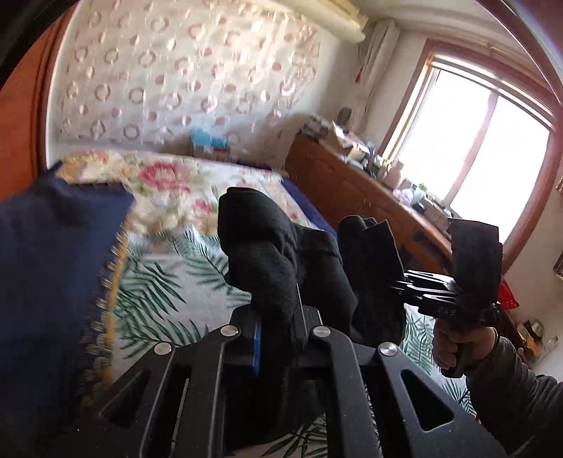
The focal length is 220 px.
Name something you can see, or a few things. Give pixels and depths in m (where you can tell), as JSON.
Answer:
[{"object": "wooden sideboard", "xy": [352, 190], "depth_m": 1.509}, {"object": "palm-print bedcover", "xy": [165, 282], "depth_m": 0.234}, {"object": "black garment", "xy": [267, 247], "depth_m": 0.114}, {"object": "bright window", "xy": [475, 159]}]

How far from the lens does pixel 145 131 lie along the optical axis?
138.1cm

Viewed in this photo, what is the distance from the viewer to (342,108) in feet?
6.28

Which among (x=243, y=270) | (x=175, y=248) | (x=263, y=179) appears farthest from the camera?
(x=263, y=179)

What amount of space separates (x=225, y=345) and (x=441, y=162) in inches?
75.29

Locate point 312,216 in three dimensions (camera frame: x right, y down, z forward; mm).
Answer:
(193, -106, 1132)

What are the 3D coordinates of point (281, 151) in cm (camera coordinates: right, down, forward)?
(5.8, -84.6, 205.3)

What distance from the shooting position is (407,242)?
116.9cm

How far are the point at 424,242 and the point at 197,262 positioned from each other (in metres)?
1.27

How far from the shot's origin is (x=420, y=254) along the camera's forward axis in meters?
1.10

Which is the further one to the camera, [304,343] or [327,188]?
[327,188]

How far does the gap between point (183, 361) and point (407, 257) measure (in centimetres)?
140.0

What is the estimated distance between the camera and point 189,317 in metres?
0.21

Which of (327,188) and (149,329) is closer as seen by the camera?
(149,329)

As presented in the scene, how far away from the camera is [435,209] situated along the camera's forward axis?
1270mm

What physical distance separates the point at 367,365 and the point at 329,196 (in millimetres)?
1725

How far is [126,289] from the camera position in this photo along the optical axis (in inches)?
7.91

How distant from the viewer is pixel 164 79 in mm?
1164
